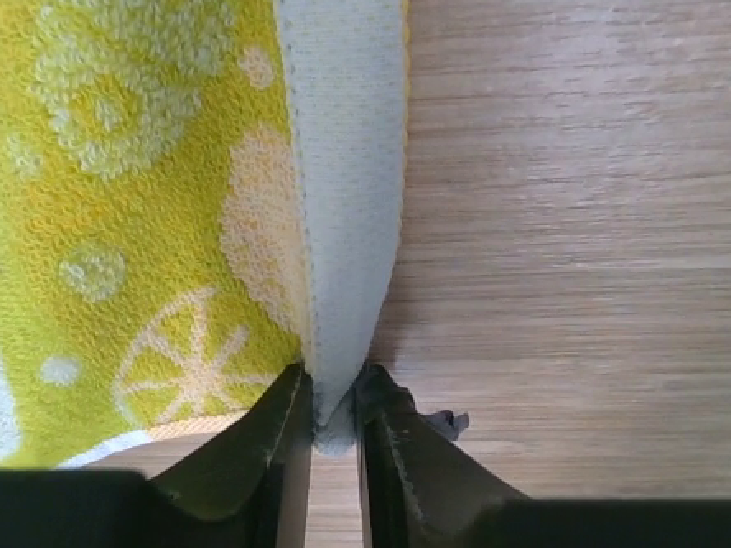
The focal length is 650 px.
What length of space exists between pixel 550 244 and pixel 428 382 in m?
0.045

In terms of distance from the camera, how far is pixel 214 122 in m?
0.114

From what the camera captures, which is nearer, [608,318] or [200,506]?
[200,506]

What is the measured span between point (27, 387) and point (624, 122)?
0.468 ft

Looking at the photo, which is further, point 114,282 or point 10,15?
point 114,282

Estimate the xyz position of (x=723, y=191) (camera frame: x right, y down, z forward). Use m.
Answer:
(0.066, -0.015, 0.121)

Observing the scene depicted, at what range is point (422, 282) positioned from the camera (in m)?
0.135

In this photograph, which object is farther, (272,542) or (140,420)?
(140,420)

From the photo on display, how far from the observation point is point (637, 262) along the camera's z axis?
0.131 metres

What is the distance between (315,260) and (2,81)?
0.063m

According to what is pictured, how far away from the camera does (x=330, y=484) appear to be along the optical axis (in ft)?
0.580

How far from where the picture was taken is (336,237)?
0.402 feet

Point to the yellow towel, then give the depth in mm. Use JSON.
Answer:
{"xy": [63, 199], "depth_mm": 121}

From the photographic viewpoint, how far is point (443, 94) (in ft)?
0.367

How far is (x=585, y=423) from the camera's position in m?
0.159

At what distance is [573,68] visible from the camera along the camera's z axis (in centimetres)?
10.9

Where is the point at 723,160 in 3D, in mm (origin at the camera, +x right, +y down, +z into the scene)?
(64, -20, 118)

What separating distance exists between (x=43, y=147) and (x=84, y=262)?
0.081 ft
